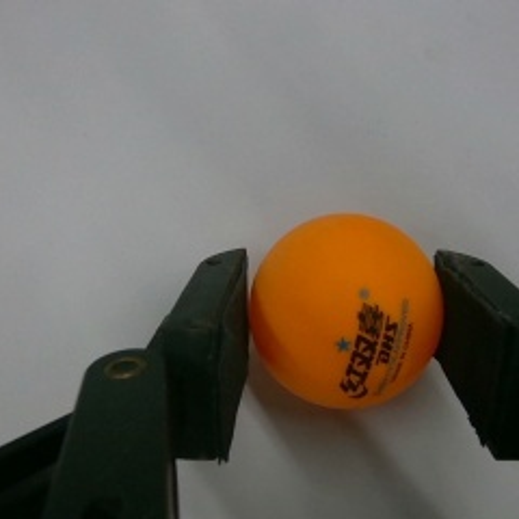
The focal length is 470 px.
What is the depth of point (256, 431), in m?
0.11
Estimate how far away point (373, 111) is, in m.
0.14
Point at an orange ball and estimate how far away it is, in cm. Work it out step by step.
Location: (347, 314)
Endpoints: (347, 215), (347, 409)
Size in the image = 409 - 215 = 194 px
Physical size ≈ 3.3 cm
Distance from the camera = focal length * physical size / size in the image = 470 * 3.3 / 194 = 8.0 cm
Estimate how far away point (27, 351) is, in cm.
11.0
